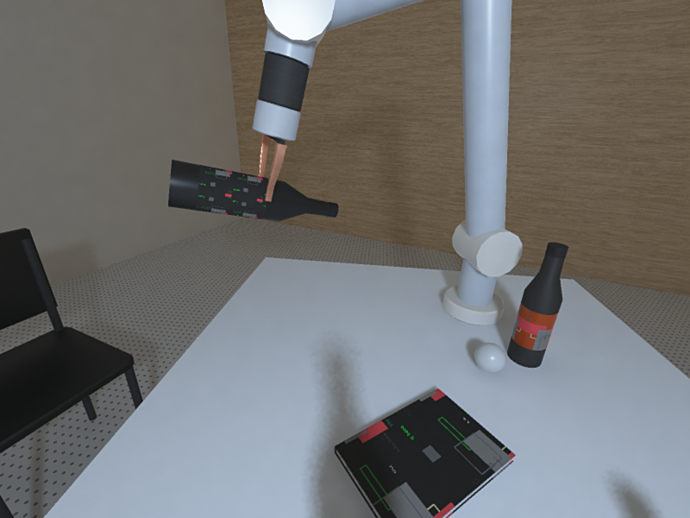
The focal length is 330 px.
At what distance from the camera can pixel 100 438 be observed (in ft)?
4.35

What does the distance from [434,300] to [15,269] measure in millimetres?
1334

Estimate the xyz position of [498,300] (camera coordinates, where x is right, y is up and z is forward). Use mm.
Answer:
(359, -95, 763)

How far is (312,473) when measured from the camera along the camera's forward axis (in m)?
0.41

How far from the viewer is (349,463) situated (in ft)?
1.36

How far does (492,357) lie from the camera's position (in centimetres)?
56.6

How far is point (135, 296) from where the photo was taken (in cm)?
234.1

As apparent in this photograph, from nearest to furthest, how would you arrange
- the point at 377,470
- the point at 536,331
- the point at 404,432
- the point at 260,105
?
the point at 377,470 < the point at 404,432 < the point at 260,105 < the point at 536,331

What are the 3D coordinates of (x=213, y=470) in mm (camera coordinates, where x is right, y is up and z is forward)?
(-167, -267, 415)

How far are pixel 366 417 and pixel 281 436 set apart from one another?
0.418ft

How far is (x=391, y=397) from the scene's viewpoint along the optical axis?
0.53 metres

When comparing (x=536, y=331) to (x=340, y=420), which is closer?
(x=340, y=420)

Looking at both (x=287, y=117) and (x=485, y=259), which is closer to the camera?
(x=287, y=117)

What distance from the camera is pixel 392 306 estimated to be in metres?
0.79

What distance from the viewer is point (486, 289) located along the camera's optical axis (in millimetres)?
719

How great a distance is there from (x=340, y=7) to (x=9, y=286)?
132.2cm

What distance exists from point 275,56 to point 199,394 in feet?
1.77
